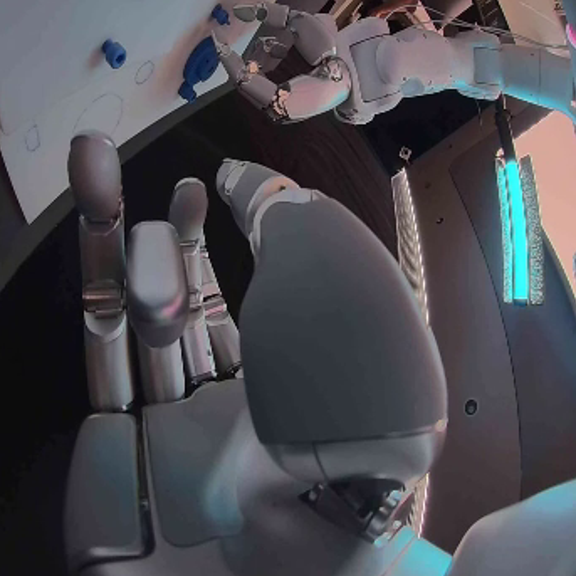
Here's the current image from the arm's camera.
<question>which one is more distant the spot at pixel (103, 98) or the spot at pixel (410, 229)
Format: JSON</question>
<answer>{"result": "spot at pixel (410, 229)"}</answer>
<question>What distance is the spot at pixel (177, 54) from the camera at? Give it in cm. Format: JSON</question>
<answer>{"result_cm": 16.4}</answer>
<question>Distance of the spot at pixel (121, 128) from the lens? Give it in cm. Format: JSON</question>
<answer>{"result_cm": 17.6}</answer>
<question>What's the z-distance of the spot at pixel (209, 47) from the camera? Give it in cm. Format: JSON</question>
<answer>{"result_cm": 19.0}</answer>
<question>Range to the spot at pixel (392, 160)? Give it in cm. Format: JSON</question>
<answer>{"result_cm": 272.3}</answer>
<question>Depth estimate for the spot at pixel (200, 22), please. Give it in cm. Format: JSON</question>
<answer>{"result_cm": 15.0}</answer>
